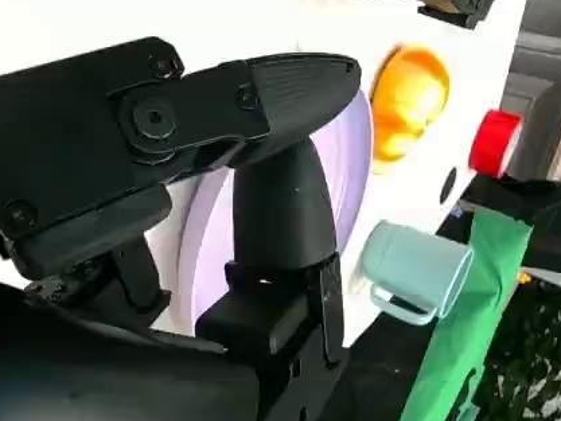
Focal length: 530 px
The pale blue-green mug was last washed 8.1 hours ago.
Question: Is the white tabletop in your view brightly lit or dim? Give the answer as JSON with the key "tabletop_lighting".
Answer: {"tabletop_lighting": "brightly lit"}

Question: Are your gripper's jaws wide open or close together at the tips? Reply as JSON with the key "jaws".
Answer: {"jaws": "close together"}

Question: Next, the distance between the plate near (354, 190) and the surface at (350, 125). [cm]
Answer: About 5.8 cm

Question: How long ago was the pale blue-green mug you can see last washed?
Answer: It was last washed 8.1 hours ago.

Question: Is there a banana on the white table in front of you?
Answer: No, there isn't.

